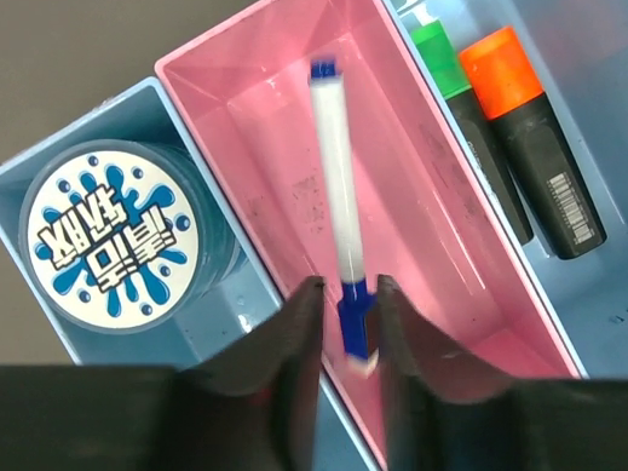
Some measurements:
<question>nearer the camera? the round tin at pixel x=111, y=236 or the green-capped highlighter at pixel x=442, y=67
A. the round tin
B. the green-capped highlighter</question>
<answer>A.</answer>
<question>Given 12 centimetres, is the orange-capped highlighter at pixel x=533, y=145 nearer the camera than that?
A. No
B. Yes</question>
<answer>A.</answer>
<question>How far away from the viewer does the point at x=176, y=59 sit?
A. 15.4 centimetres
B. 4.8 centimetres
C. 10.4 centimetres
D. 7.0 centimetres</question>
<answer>A.</answer>
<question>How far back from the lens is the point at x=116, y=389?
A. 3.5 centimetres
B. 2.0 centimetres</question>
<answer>A.</answer>
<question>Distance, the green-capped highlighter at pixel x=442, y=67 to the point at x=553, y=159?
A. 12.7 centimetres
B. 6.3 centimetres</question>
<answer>B.</answer>
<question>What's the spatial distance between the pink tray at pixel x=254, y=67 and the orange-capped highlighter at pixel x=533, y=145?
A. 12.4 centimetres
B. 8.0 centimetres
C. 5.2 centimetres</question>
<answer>A.</answer>
